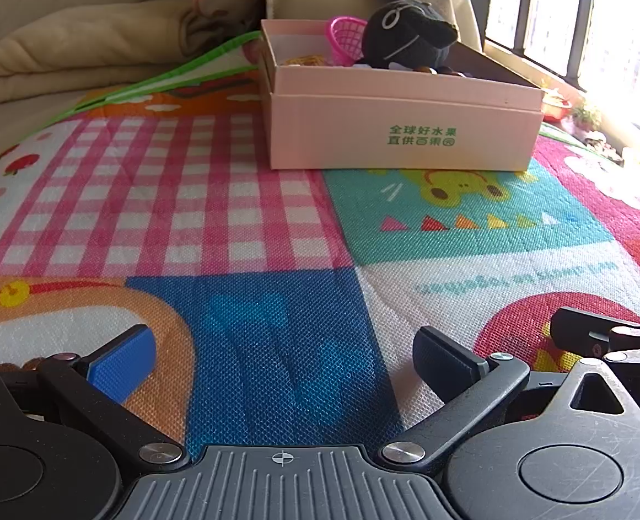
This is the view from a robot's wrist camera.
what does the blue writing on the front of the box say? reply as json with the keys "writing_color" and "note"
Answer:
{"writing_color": "green", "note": "the writing on the front of the box is green, not blue, and it's in chinese characters"}
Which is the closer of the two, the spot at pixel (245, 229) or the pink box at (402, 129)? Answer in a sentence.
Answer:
The nearer one is the spot at pixel (245, 229).
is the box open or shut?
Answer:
the box is open at the top.
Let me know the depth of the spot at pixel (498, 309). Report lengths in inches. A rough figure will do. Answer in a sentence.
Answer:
The camera is 7 inches from the spot at pixel (498, 309).
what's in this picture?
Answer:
a robot gripper's view of a colorful patchwork-style mat with a box of items on it, folded fabric behind and a bright window to the right.
